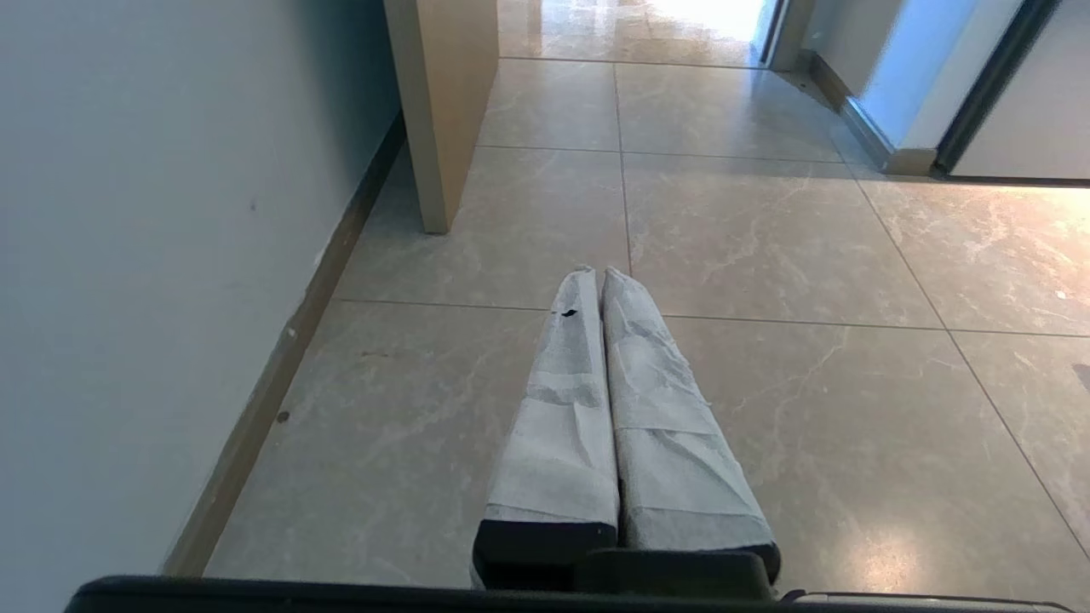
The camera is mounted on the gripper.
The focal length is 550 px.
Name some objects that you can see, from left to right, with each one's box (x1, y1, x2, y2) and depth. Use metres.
- beige wooden door: [385, 0, 498, 233], 1.095 m
- white door: [950, 0, 1090, 179], 1.308 m

